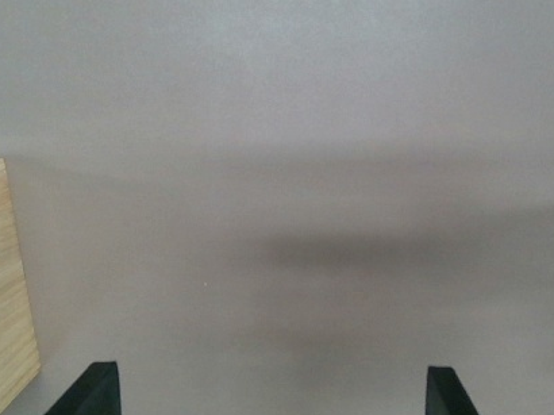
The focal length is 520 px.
Relative to the camera, point (x=19, y=122) sits at a depth of 565 millimetres.
Point (x=392, y=275) is at a depth of 568 millimetres.
From the lens, point (x=212, y=133) is about 546 millimetres away.
The camera sees point (x=535, y=308) at a depth of 562 millimetres.
The estimated depth of point (x=354, y=65) from the camera is 513 millimetres.
Measured point to point, point (x=477, y=70) and point (x=535, y=308) are 269 millimetres apart.
Point (x=138, y=77) lies at roughly 539 millimetres from the camera.
Taking depth into account, point (x=392, y=275) and point (x=138, y=77) are 339 millimetres apart.
